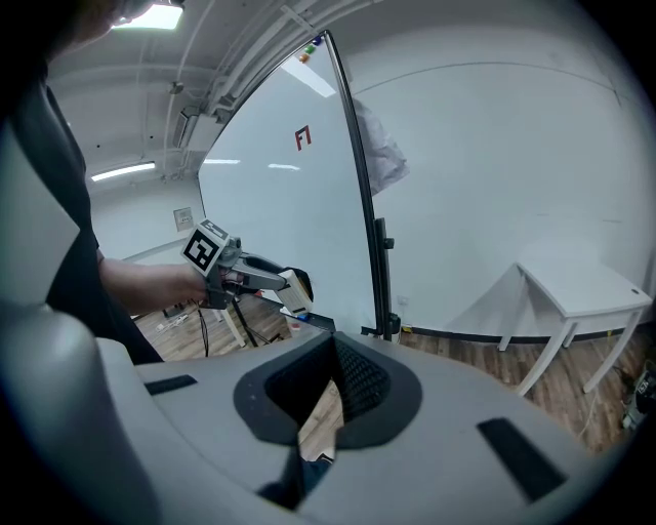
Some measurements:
### Which of point [426, 236] and point [419, 329] is at the greater distance from the camera?
point [419, 329]

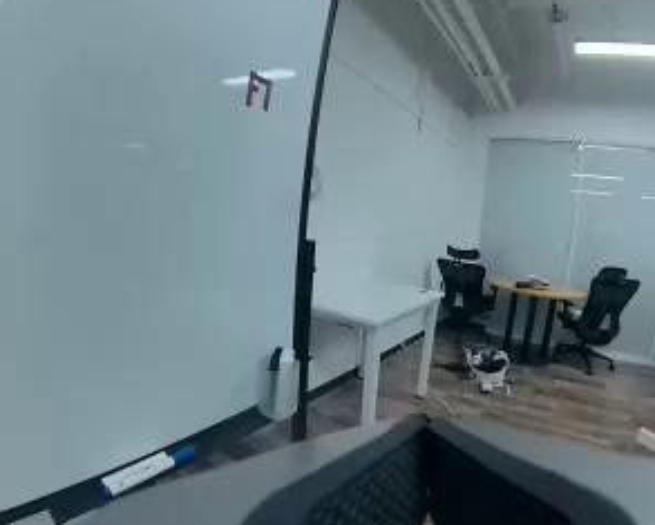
### Which of point [146, 479] and point [564, 282] is at the greater distance from the camera?
point [564, 282]

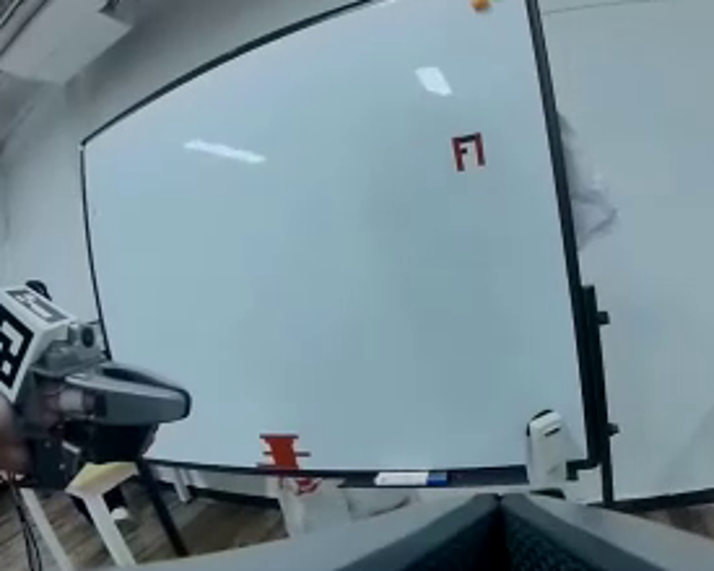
### Which of point [268, 336] and point [351, 66] is at the greater distance from the camera?
point [268, 336]

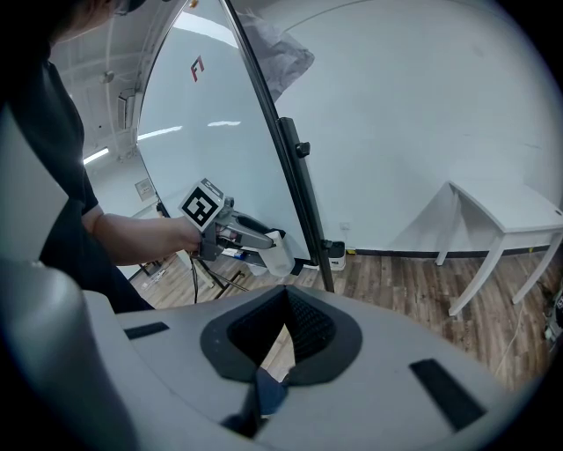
### Which of point [330, 174] and point [286, 262] is at the greater distance from the camera?
point [330, 174]

